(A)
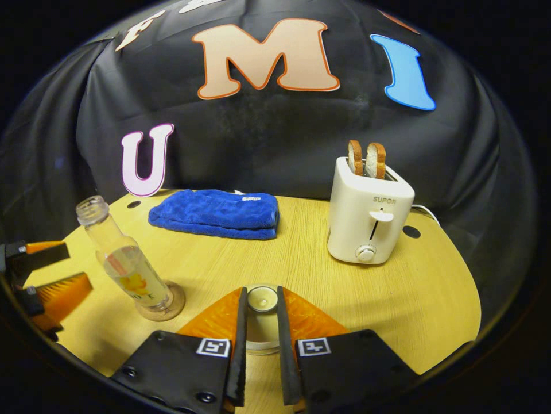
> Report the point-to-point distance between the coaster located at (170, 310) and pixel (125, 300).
Estimated: 0.107 m.
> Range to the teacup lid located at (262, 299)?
Maybe 0.128 m.
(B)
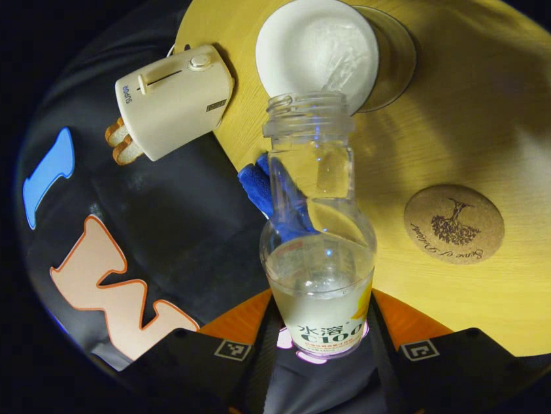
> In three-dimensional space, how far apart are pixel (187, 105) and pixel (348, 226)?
My estimate is 0.264 m.
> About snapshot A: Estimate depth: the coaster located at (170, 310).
About 0.191 m.
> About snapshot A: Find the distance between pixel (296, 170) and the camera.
Its depth is about 0.503 m.
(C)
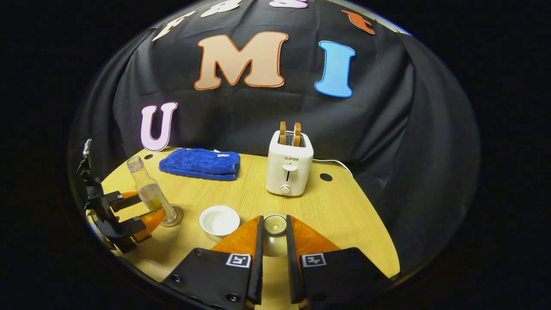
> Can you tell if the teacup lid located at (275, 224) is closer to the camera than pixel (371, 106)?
yes
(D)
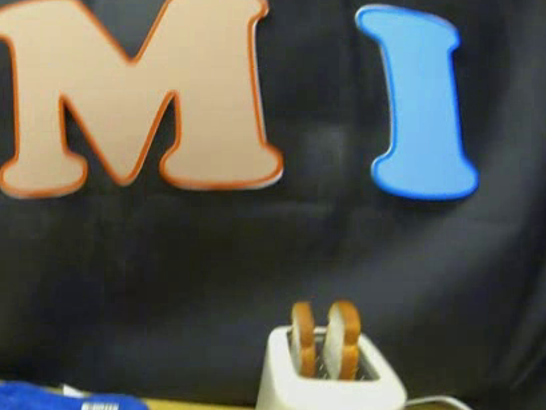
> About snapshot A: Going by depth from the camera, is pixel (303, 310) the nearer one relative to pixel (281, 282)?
yes
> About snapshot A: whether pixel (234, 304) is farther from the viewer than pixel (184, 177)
no
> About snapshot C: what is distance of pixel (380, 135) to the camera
It's roughly 0.504 m from the lens.
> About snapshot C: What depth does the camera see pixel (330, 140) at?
Depth: 0.553 m.
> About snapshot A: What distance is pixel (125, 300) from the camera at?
I'd say 0.194 m.
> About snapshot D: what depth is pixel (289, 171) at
Close to 0.546 m.
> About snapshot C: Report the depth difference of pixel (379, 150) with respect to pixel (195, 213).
Approximately 0.244 m.
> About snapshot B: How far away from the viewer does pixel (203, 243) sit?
It's roughly 0.440 m from the lens.
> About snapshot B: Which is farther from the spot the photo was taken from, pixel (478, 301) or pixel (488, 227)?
Pixel (478, 301) is more distant.
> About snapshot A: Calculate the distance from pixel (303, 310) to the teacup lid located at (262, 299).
Close to 0.038 m.
